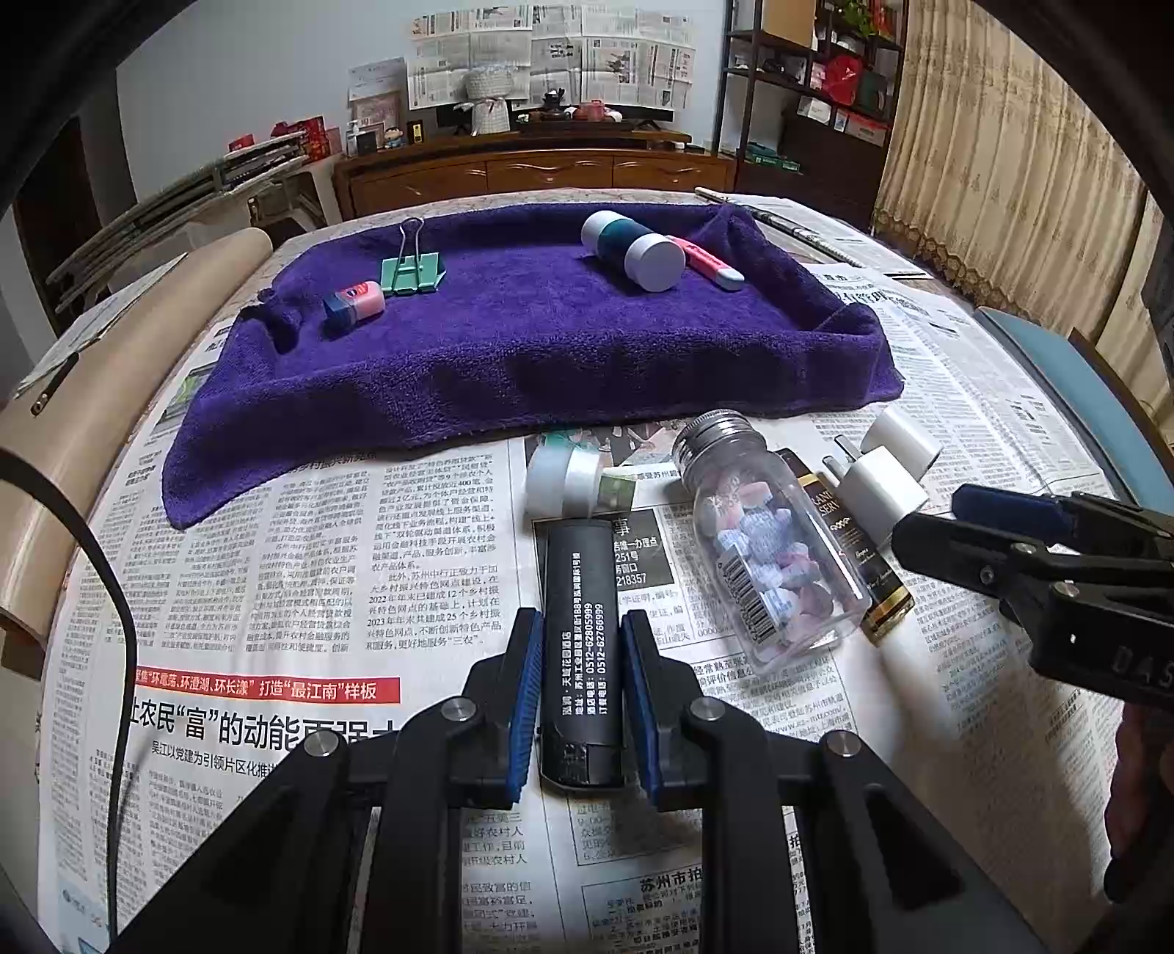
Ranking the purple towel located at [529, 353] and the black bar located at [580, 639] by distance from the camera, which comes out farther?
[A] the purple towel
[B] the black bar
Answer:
A
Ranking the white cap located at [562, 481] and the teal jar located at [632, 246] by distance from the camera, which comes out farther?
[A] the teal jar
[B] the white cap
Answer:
A
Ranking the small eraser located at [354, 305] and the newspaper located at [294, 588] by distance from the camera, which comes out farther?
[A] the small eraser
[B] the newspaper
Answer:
A
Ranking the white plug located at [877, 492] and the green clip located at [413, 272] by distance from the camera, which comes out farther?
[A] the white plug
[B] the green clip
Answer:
B
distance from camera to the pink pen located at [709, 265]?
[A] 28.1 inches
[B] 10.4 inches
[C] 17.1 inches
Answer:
B
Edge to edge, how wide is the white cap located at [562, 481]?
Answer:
0.9 inches
